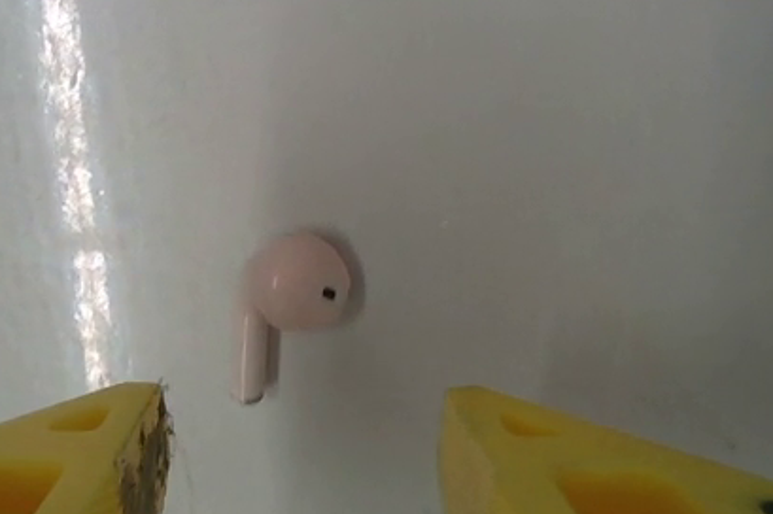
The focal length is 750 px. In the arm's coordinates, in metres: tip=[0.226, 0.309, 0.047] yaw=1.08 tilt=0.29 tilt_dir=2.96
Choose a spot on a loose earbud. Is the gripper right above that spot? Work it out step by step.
Loose earbud: pixel (297, 286)
Where the gripper would land: (318, 324)
Gap right in the picture ≈ -0.004 m
Gap up in the picture ≈ 0.007 m
Picture right, in the arm's axes = (cos(yaw), sin(yaw)) = (cos(1.08), sin(1.08)) = (0.471, 0.882)
Picture up, in the arm's axes = (-sin(yaw), cos(yaw)) = (-0.882, 0.471)
Move = gap right × picture right + gap up × picture up = -0.004 × (0.471, 0.882) + 0.007 × (-0.882, 0.471) = (-0.008, 0.000) m
Target = tip + move = (0.226, 0.309) + (-0.008, 0.000) = (0.218, 0.309) m
Distance to move = √((-0.008)² + 0.000²) = 0.008 m
Lined up (within 0.02 m)? 0.008 < 0.02, so yes
